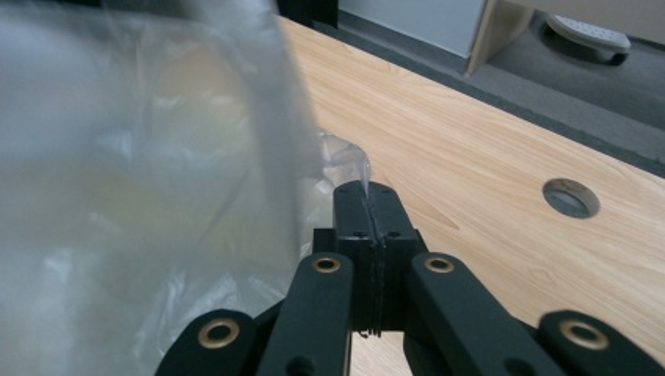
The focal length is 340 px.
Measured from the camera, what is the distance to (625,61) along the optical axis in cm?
150.6

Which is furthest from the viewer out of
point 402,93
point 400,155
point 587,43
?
point 587,43

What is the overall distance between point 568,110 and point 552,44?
511mm

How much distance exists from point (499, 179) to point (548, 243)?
76 mm

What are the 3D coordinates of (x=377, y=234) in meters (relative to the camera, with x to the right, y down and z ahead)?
(0.011, 0.011, 0.083)

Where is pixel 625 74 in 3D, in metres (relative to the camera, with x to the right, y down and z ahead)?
(1.252, -0.484, 1.446)

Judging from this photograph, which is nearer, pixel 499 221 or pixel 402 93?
pixel 499 221

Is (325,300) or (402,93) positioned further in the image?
(402,93)

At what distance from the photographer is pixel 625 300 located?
0.846ft

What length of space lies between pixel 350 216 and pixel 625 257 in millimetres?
308

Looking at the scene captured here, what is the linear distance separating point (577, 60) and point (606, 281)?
5.492ft

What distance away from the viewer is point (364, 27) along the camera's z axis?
67.14 inches

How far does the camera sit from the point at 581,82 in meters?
1.427

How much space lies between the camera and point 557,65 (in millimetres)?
1509

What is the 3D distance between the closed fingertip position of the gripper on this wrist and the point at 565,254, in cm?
25.9

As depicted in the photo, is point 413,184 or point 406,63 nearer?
point 413,184

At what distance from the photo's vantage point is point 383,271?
0.261ft

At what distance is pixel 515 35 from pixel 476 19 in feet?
1.504

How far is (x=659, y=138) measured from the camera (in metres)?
1.199

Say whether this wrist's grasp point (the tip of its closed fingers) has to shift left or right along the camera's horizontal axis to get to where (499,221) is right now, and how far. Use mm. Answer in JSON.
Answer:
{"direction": "right", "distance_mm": 143}

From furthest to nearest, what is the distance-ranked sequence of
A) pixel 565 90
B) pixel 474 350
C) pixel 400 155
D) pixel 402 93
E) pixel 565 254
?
pixel 565 90 → pixel 402 93 → pixel 400 155 → pixel 565 254 → pixel 474 350

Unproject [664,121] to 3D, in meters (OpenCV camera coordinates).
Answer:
(1.227, -0.245, 1.253)

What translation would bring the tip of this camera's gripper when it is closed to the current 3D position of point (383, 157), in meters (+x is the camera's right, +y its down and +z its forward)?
(0.046, -0.039, 0.250)

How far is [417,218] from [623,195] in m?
0.201

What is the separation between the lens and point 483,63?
1539 millimetres

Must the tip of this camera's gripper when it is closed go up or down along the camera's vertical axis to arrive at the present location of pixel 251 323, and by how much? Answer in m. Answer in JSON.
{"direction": "down", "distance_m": 0.017}

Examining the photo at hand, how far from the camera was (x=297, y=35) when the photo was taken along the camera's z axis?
0.541 meters
